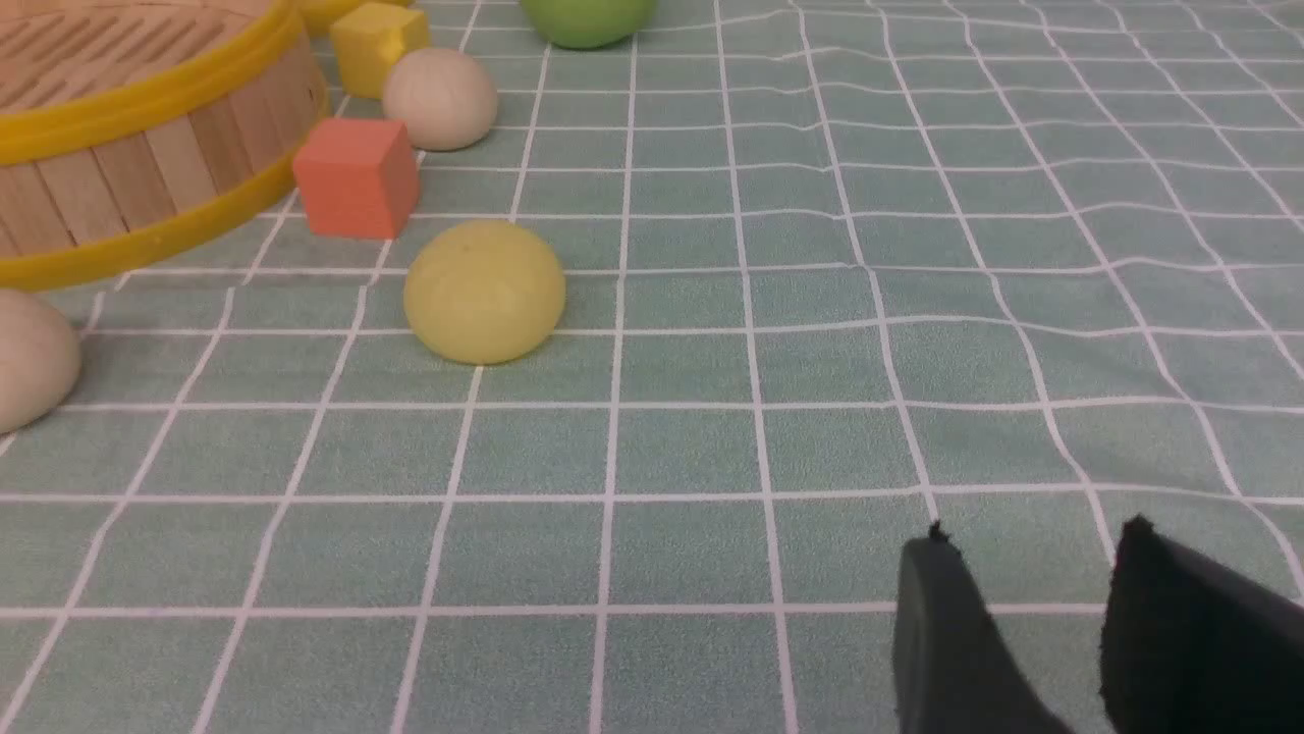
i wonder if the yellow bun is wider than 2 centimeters yes
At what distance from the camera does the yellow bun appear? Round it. ~30 centimeters
